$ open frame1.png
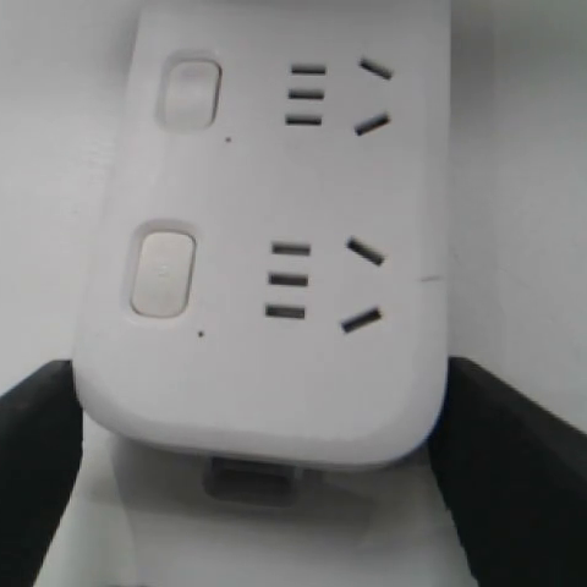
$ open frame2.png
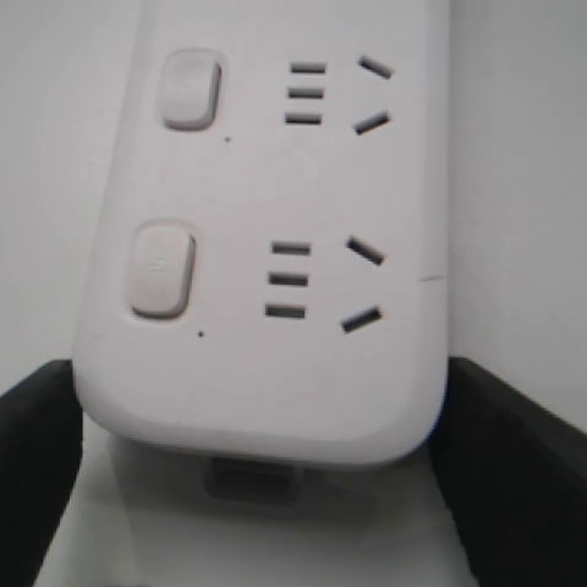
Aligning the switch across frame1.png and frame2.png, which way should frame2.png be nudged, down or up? Down.
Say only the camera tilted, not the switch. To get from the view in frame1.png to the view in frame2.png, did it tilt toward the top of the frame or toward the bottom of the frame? Toward the bottom of the frame.
